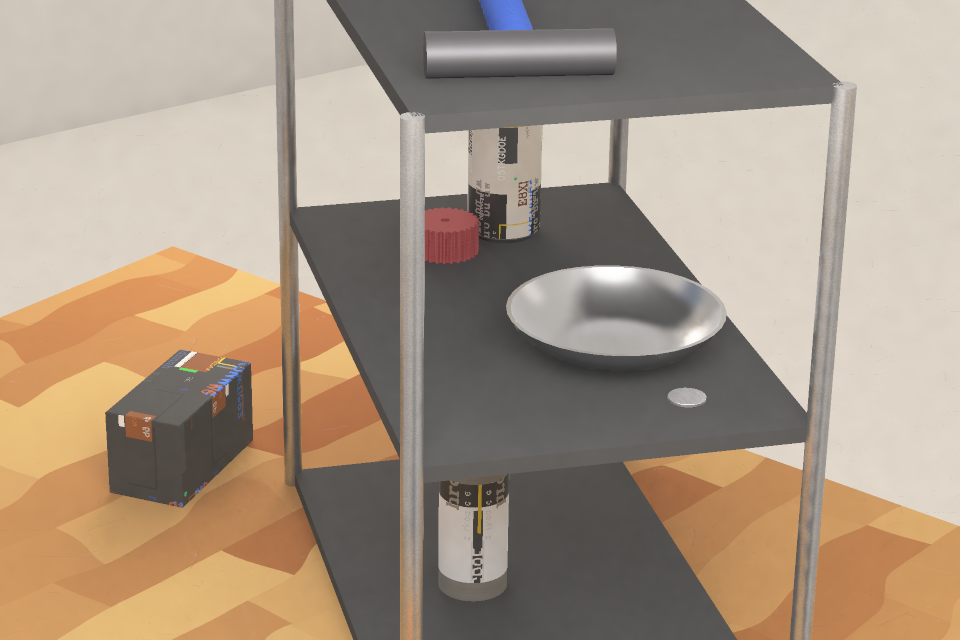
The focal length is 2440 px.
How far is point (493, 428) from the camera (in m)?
1.50
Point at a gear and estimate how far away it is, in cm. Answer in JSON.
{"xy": [450, 235], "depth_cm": 171.9}
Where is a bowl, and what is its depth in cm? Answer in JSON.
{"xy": [616, 316], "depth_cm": 163.8}
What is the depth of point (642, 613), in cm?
172.4
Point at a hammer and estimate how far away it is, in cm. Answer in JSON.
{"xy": [517, 48], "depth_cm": 140.3}
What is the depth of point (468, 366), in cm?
157.5
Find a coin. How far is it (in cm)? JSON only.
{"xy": [687, 397], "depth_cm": 153.4}
